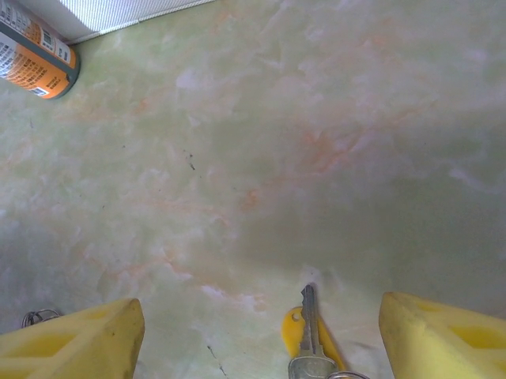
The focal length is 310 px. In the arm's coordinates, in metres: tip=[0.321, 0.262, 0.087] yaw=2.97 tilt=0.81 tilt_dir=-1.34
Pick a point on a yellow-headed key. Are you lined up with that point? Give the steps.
Yellow-headed key: at (307, 317)
Going straight down, the gripper lands at: (315, 299)
Gap right in the picture ≈ -0.005 m
Gap up in the picture ≈ -0.008 m
Picture right, in the arm's axes = (cos(yaw), sin(yaw)) = (cos(2.97), sin(2.97)) = (-0.985, 0.171)
Picture up, in the arm's axes = (-sin(yaw), cos(yaw)) = (-0.171, -0.985)
Move = gap right × picture right + gap up × picture up = -0.005 × (-0.985, 0.171) + (-0.008) × (-0.171, -0.985) = (0.006, 0.007) m
New position = tip + move = (0.321, 0.262) + (0.006, 0.007) = (0.327, 0.269) m
Length of the move = √(0.006² + 0.007²) = 0.009 m
Lined up (within 0.02 m)? 0.009 < 0.02, so yes
